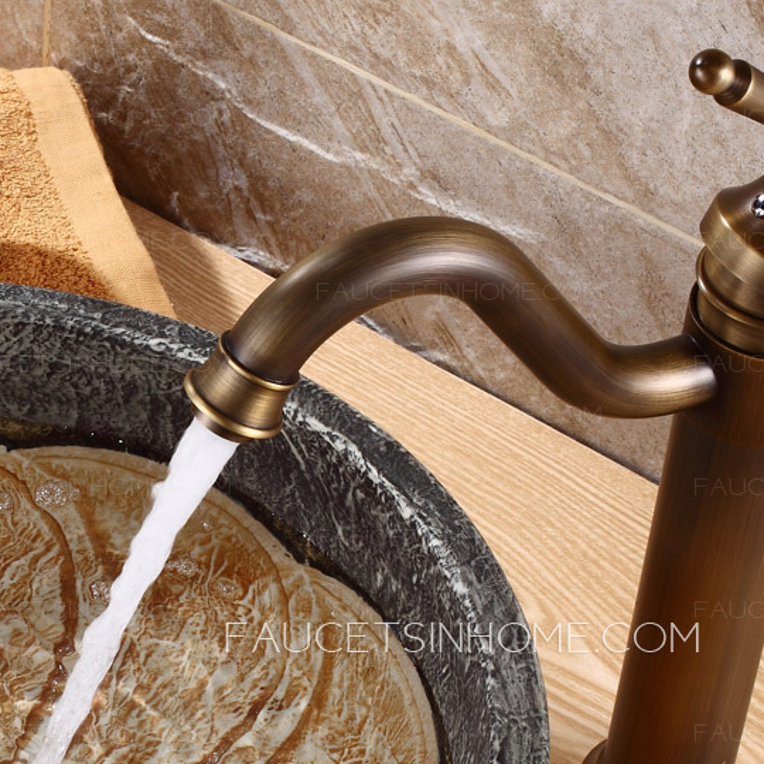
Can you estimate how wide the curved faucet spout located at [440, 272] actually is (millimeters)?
~24 mm.

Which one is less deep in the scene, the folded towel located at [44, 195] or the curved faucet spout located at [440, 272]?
The curved faucet spout.

